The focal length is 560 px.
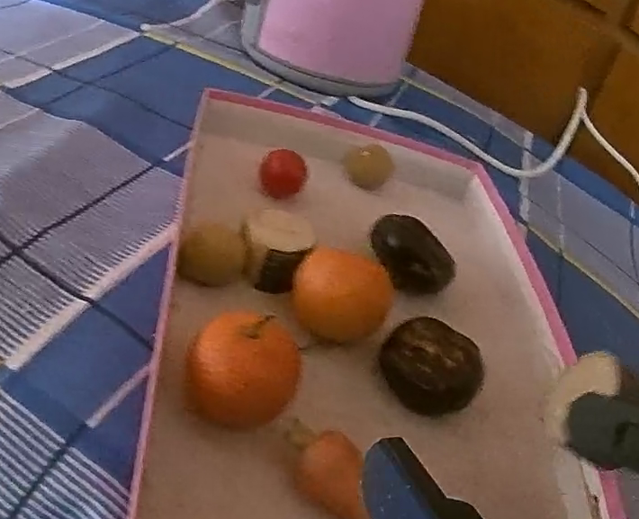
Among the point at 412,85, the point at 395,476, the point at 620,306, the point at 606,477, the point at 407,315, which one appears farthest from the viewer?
the point at 412,85

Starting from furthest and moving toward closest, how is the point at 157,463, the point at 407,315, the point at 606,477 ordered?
the point at 407,315 → the point at 606,477 → the point at 157,463

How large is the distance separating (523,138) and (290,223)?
0.381m

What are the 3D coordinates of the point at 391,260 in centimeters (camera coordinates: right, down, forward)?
(3.5, 0.0, 26.3)

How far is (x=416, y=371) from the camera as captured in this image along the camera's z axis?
0.215 m

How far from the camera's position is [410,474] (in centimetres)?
9.8

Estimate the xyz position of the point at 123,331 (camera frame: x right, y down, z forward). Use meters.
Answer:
(-0.074, 0.028, 0.201)

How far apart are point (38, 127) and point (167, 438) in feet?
0.696

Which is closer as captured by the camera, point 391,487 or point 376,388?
point 391,487

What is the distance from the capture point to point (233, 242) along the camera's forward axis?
9.04 inches

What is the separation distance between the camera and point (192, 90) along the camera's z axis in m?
0.378

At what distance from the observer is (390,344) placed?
0.225m

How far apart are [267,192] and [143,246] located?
0.084m

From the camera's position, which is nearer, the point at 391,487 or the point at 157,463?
the point at 391,487

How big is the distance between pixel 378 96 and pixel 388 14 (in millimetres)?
75

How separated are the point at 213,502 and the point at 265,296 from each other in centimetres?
9.9

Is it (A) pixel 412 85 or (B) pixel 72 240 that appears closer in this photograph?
(B) pixel 72 240

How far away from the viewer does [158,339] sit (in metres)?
0.169

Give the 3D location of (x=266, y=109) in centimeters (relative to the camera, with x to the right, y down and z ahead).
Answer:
(-2.9, -9.1, 32.7)

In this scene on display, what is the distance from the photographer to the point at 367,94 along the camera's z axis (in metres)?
0.452

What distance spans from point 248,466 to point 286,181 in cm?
16.0

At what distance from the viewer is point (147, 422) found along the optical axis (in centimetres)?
14.6

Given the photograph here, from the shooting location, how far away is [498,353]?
0.890ft
